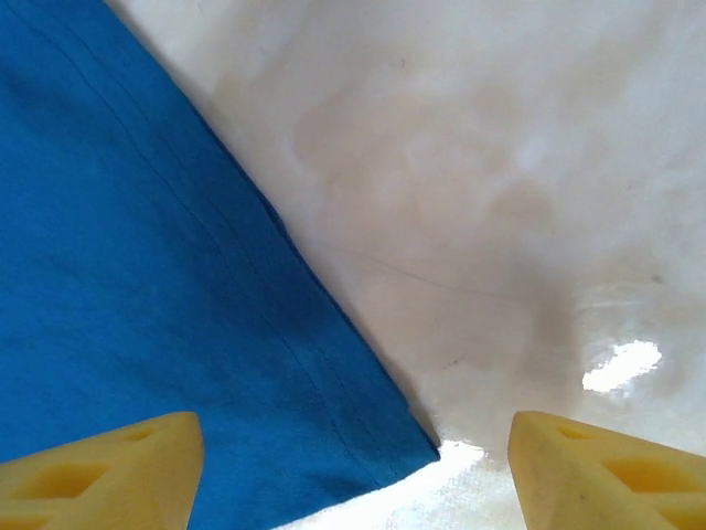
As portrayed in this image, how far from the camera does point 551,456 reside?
7.6 centimetres

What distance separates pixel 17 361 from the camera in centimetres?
13.4

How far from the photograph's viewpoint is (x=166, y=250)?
0.120 m

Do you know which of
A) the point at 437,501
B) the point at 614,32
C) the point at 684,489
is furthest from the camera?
the point at 437,501

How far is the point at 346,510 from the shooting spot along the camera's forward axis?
121mm

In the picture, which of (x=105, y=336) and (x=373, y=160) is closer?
(x=373, y=160)

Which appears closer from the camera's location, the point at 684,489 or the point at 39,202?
the point at 684,489

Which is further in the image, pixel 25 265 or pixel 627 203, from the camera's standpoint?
pixel 25 265

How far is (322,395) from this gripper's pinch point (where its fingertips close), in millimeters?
24

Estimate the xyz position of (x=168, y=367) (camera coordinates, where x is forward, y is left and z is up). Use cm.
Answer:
(12.4, 5.3, -2.8)

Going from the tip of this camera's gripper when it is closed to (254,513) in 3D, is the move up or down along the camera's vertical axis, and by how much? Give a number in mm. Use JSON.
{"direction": "down", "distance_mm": 36}

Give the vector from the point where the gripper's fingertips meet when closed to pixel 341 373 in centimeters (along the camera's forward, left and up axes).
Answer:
(2.1, 0.4, 0.8)

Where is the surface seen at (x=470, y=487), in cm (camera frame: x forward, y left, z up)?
(11.3, -3.1, -5.7)

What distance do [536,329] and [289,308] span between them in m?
0.062

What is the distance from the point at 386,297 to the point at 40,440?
0.400ft

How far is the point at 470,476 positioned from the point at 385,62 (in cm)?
10.6

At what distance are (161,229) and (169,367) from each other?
0.040 meters

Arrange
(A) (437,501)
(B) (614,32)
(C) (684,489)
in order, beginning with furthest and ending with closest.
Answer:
(A) (437,501), (B) (614,32), (C) (684,489)

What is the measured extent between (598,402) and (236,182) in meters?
0.105

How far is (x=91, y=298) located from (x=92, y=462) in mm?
70

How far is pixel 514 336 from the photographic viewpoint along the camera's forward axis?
105 millimetres

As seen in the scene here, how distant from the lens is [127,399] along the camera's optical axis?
0.128m

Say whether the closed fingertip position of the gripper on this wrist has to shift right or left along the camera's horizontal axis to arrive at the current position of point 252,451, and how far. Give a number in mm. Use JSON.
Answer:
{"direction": "left", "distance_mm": 29}

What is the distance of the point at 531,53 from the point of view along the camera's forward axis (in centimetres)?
9.6

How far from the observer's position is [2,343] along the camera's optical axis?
0.441ft

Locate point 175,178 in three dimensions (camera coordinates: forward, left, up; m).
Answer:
(0.117, 0.048, 0.025)

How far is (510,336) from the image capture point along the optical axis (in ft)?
0.345
